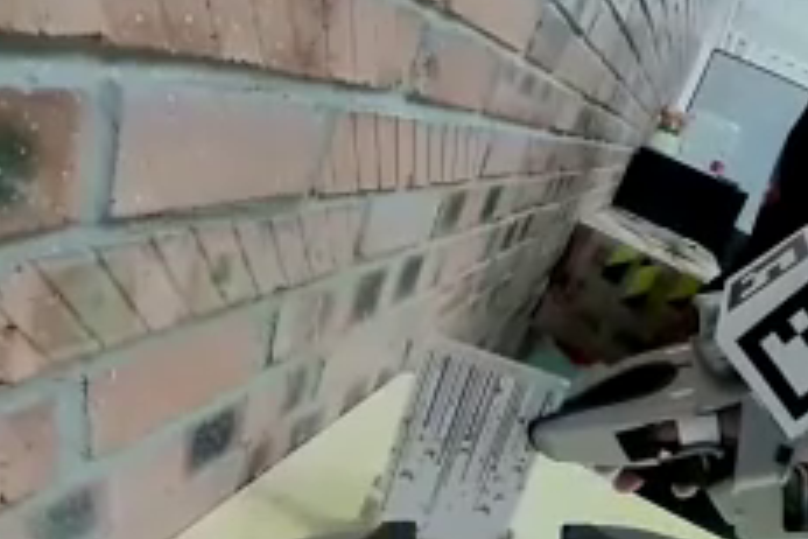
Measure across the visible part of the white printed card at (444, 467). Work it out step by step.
True size ≈ 8.7 cm
Endpoints: (392, 449), (521, 494)
Size in pixels = sqrt((521 - 392)^2 + (494 - 449)^2) = 137 px
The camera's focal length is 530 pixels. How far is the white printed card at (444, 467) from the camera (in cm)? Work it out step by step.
Depth = focal length * true size / size in pixels = 530 * 8.7 / 137 = 33.7 cm
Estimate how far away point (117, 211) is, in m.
0.173
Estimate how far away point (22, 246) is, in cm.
14.3
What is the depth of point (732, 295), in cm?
25.6
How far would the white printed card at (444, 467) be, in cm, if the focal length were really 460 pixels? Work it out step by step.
Depth = focal length * true size / size in pixels = 460 * 8.7 / 137 = 29.2 cm
